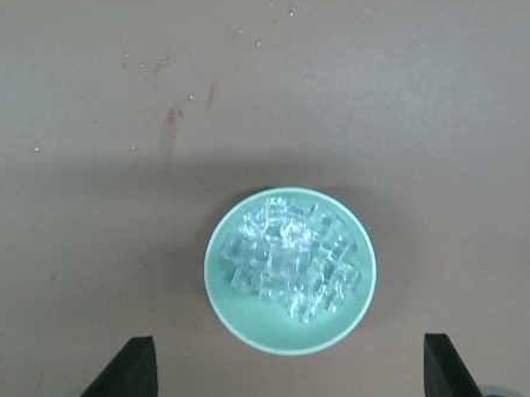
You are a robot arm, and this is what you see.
Estimate the distance between the camera and the bowl near <263, 324>. Answer in a sentence.
=> The range from the camera to the bowl near <263, 324> is 38.8 cm.
In which direction and by how much should the end effector translate sideways to align with the bowl near <263, 324>? Answer in a sentence.
=> Compared with the fingertips, the bowl near <263, 324> sits off to the side by 3.5 cm left.
